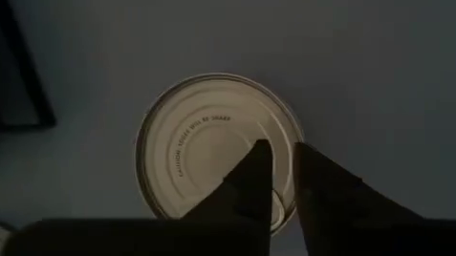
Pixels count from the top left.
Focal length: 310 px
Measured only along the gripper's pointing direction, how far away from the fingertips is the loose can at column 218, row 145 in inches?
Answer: 1.4 inches.
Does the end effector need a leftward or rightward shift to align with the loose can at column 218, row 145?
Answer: Left.
